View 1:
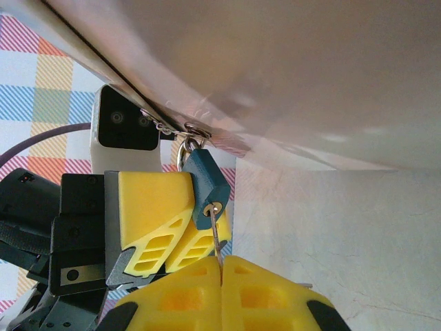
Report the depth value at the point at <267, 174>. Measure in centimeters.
41.5 centimetres from the camera.

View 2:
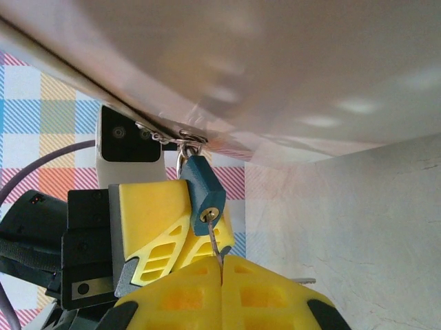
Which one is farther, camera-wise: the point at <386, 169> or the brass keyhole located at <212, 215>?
the point at <386, 169>

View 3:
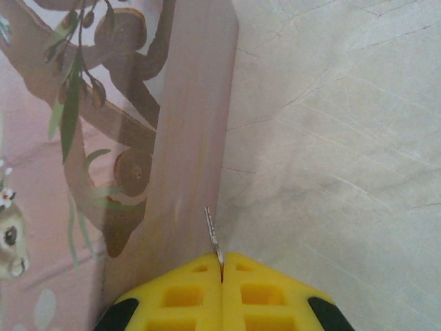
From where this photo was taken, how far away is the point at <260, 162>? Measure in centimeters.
Around 13.7 centimetres.

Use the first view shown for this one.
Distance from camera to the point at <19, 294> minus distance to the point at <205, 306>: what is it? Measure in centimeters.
57.9 centimetres behind.

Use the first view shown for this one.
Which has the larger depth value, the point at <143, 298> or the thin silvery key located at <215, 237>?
Looks like the thin silvery key located at <215, 237>.

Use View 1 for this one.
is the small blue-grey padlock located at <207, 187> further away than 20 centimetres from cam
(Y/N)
N

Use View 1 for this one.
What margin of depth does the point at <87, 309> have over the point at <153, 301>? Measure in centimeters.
Depth difference is 16.3 centimetres.

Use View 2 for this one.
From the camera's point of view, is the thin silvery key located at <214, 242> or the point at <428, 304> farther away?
That's the point at <428, 304>.

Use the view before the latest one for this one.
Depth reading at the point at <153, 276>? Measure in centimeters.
Looks like 12.6 centimetres.

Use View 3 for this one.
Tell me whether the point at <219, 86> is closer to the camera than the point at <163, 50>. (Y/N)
N

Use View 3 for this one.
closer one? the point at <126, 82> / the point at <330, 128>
It looks like the point at <126, 82> is nearer.

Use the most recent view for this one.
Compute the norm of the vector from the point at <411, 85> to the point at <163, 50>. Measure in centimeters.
Approximately 11.0 centimetres.

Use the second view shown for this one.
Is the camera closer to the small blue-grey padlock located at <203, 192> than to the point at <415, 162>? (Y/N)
Y

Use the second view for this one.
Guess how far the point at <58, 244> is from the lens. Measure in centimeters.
Roughly 20.9 centimetres.

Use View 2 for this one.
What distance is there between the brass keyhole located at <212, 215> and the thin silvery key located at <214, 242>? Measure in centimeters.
It comes to 1.2 centimetres.

